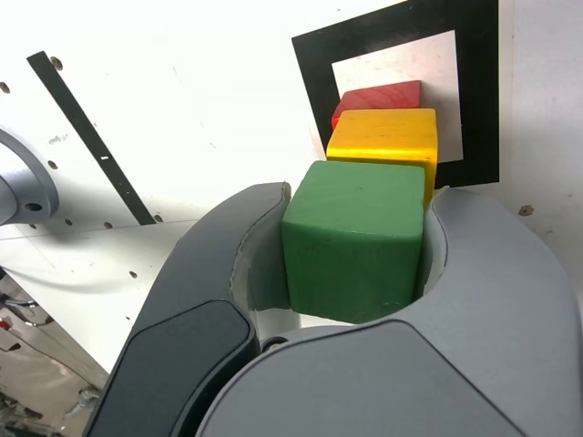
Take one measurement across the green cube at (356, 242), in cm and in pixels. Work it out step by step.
Real span ~ 3.7 cm
Endpoints: (282, 238), (420, 246)
Apparent span = sqrt((420 - 282)**2 + (246 - 238)**2) = 138 px
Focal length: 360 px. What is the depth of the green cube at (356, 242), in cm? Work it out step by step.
Depth = focal length * real span / apparent span = 360 * 3.7 / 138 = 9.7 cm
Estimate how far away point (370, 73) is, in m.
0.190
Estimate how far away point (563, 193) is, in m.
0.200
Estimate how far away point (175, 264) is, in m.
0.086
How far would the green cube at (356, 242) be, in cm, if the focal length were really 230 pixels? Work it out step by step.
Depth = focal length * real span / apparent span = 230 * 3.7 / 138 = 6.2 cm
